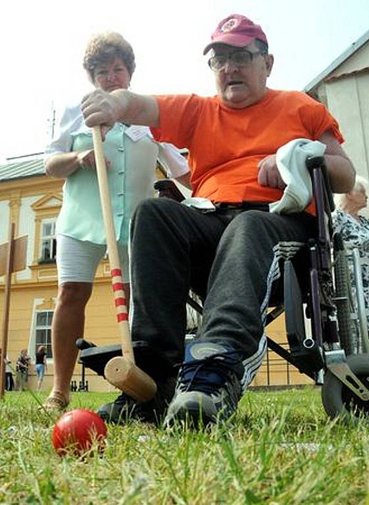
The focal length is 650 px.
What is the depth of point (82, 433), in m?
1.27
